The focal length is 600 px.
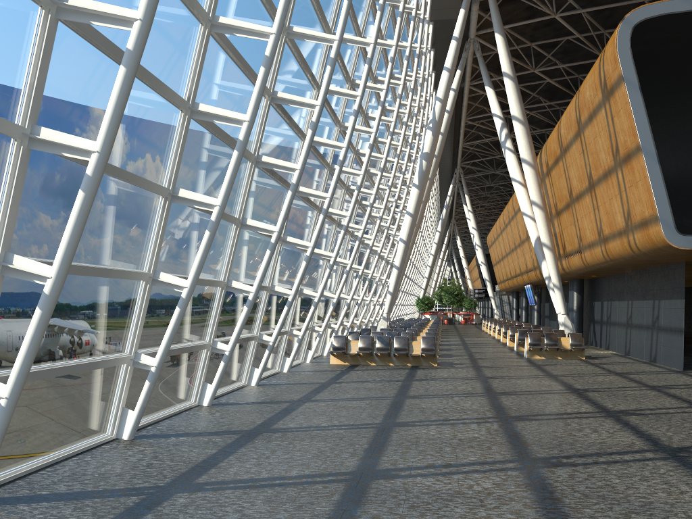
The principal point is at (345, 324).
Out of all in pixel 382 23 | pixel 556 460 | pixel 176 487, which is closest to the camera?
pixel 176 487

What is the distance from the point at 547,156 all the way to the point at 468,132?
1239 inches

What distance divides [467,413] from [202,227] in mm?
5203

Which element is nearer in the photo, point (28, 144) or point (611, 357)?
point (28, 144)

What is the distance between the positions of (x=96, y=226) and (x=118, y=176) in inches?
23.5

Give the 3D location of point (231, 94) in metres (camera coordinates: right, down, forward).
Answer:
(-1.71, -3.43, 8.91)

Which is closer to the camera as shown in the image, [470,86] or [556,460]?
[556,460]

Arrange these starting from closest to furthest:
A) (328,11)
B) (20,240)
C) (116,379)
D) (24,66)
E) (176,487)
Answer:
1. (24,66)
2. (20,240)
3. (176,487)
4. (116,379)
5. (328,11)

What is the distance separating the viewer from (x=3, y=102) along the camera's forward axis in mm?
4845

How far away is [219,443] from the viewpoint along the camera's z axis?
25.3 ft

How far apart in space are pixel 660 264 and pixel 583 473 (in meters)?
13.7

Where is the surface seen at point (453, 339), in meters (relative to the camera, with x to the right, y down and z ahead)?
(5.69, 0.82, 31.64)

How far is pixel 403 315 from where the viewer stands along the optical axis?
5579 cm

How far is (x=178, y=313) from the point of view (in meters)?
7.74

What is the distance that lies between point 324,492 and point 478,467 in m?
1.91

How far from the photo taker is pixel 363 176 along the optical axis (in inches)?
607

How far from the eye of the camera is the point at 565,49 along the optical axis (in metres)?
36.6

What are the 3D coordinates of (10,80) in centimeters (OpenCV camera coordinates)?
(-273, -198, 485)

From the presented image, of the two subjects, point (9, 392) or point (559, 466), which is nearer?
point (9, 392)

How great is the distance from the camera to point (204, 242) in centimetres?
765

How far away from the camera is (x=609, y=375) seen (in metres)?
15.4

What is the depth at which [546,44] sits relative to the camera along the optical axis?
35500 mm

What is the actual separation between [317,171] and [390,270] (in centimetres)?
2379
